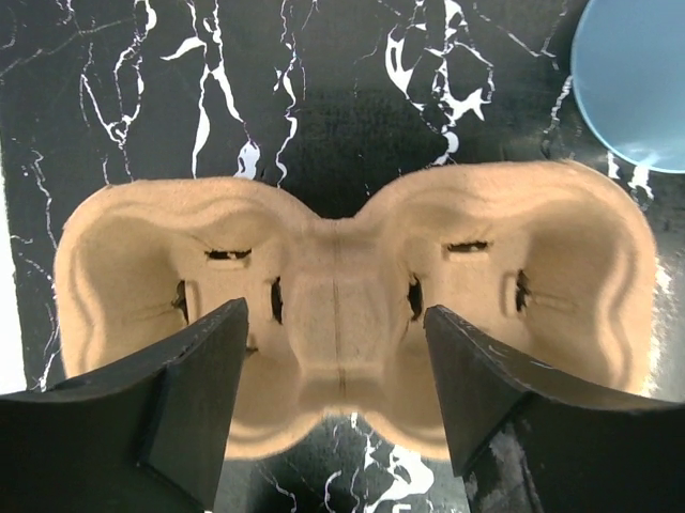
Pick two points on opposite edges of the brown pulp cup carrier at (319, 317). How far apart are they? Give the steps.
Real span: about 21.2 cm
Edges: (61, 331), (651, 301)
Span in pixels = sqrt((651 - 61)^2 + (331 - 301)^2) = 591 px
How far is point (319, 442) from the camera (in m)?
0.241
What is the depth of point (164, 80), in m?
0.213
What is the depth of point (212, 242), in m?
0.172
